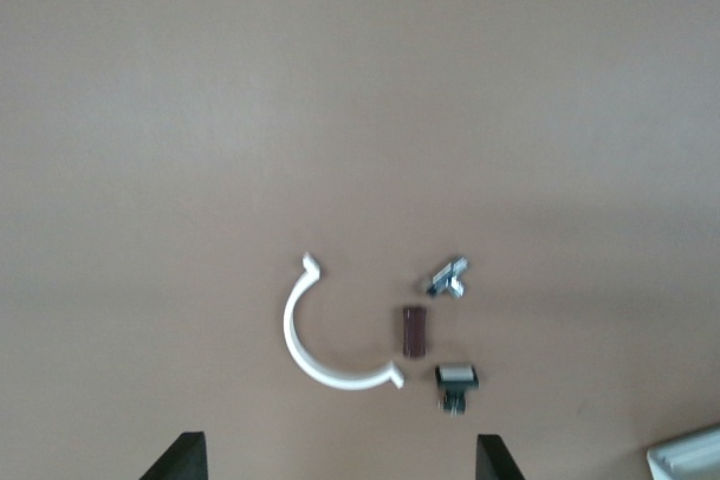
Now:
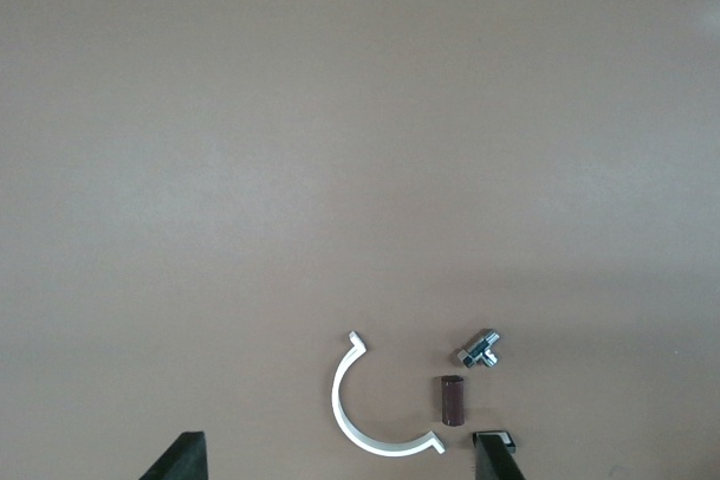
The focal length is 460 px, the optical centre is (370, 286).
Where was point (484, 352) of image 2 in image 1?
[450, 282]
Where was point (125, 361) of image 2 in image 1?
[62, 280]
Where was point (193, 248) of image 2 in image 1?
[126, 155]
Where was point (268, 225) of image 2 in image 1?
[211, 130]
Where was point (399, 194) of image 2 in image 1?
[360, 96]
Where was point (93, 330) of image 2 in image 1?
[23, 245]
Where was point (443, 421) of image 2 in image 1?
[404, 353]
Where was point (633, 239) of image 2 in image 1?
[627, 158]
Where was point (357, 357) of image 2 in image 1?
[312, 283]
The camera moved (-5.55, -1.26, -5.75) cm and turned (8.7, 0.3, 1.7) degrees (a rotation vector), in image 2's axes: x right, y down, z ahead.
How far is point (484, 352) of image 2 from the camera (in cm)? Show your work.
Same point in image 1: (450, 282)
Lens distortion: small
Corrected for the turn = (450, 282) rotated by (-8.7, -0.3, -1.7) degrees = (449, 350)
Shift in x = 449 - 484 = -35 px
Pixels from centre = 449 - 370 = 79 px
Depth = (focal length · move right - pixels from centre · move ahead) / shift = (460 · (-5.55) - 79 · (-5.75)) / (-35) = (-2553 - (-454.25)) / (-35) = -2098.75 / (-35) = 60.0 cm
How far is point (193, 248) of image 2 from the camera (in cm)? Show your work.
Same point in image 1: (126, 155)
Lens distortion: small
Corrected for the turn = (126, 155) rotated by (-8.7, -0.3, -1.7) degrees = (128, 235)
Shift in x = 128 - 193 = -65 px
Pixels from centre = 128 - 370 = -242 px
Depth = (focal length · move right - pixels from centre · move ahead) / shift = (460 · (-5.55) - (-242) · (-5.75)) / (-65) = (-2553 - 1391.5) / (-65) = -3944.5 / (-65) = 60.7 cm
